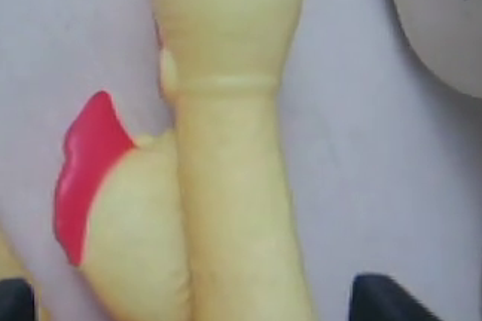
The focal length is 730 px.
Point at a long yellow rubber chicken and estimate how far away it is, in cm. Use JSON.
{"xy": [174, 220], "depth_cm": 18.4}
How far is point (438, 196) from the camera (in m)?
0.27
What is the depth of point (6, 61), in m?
0.20
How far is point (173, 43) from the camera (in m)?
0.17
